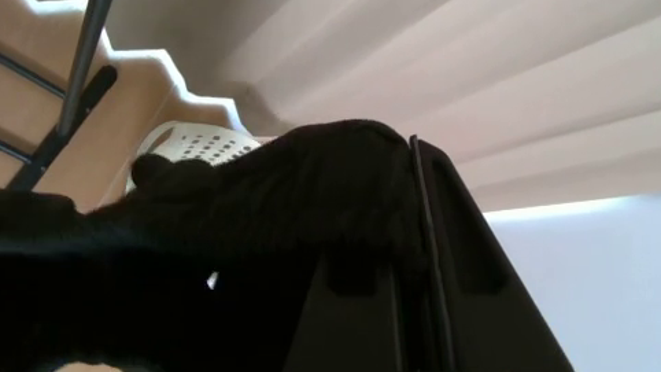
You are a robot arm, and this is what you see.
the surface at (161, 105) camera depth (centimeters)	113.0
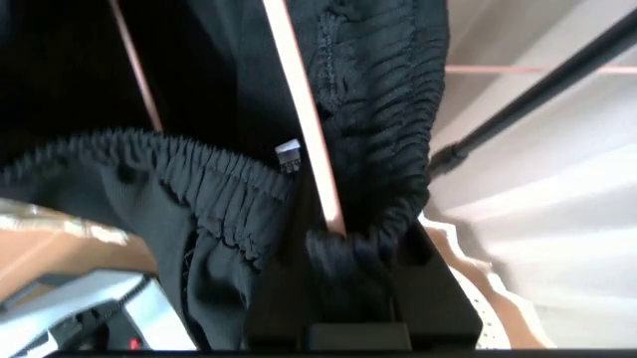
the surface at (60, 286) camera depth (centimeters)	83.1
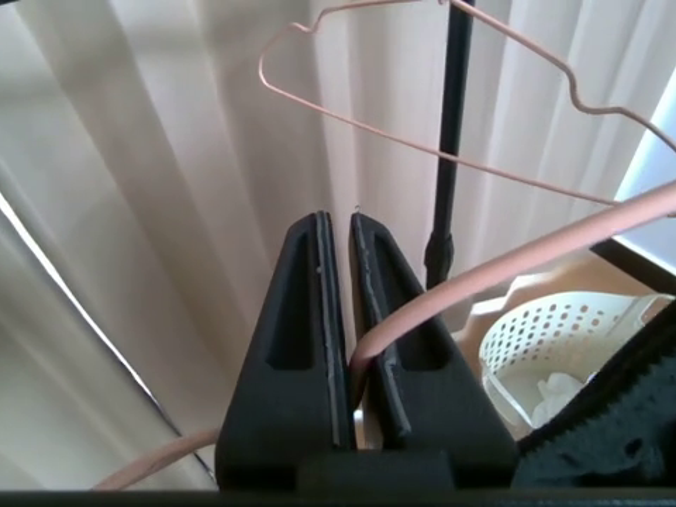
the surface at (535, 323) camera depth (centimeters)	114.2
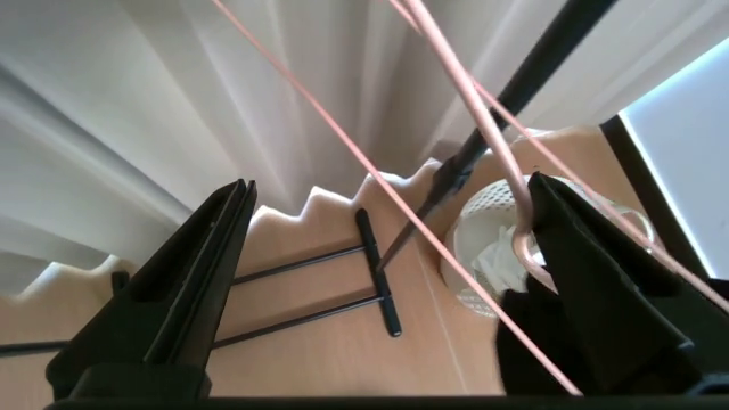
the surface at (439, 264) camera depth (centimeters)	117.1
